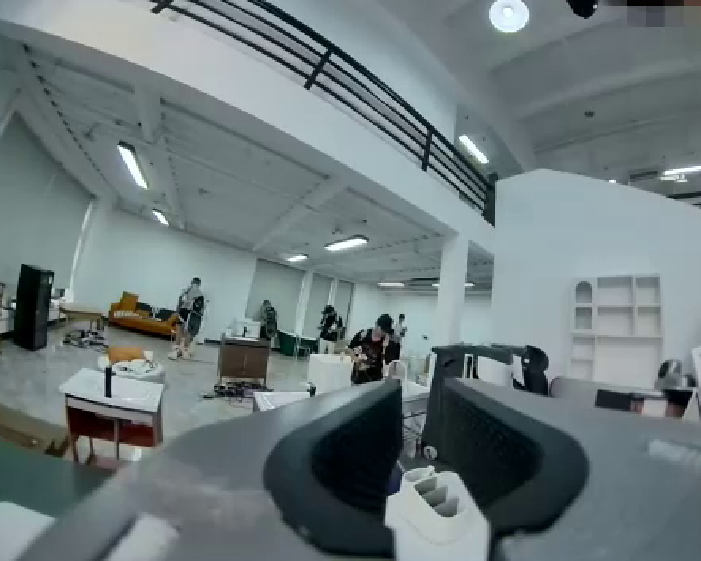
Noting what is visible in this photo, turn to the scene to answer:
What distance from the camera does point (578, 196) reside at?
6.508 feet

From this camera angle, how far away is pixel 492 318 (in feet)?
9.119

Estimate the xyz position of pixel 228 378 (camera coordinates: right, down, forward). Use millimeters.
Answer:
(-1925, 1506, 3603)

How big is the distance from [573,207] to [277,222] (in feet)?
14.547

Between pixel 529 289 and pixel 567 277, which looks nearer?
pixel 567 277

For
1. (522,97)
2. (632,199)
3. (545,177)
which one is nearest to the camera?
(632,199)

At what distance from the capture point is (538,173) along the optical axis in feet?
8.110

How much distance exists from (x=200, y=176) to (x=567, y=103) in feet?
21.335

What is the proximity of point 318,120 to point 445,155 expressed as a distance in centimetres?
183.4

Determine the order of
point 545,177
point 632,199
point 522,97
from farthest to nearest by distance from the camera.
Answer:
1. point 522,97
2. point 545,177
3. point 632,199

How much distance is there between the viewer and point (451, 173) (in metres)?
2.724

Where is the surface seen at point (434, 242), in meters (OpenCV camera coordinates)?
(1.268, -0.579, 3.451)

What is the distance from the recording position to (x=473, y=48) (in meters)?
2.653

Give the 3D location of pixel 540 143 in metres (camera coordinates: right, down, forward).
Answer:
(4.320, -3.293, 3.905)

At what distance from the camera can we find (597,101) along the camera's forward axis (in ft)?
7.271

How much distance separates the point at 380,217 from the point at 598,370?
3.214 meters

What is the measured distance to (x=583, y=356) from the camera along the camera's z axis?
68.16 inches

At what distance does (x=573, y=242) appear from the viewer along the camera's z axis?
2.005 meters

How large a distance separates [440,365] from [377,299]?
162.55 inches

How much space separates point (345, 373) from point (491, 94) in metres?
5.780

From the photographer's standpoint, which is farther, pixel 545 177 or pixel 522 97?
pixel 522 97

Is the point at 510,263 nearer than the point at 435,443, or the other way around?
the point at 435,443

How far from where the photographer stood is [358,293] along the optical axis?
6014 millimetres
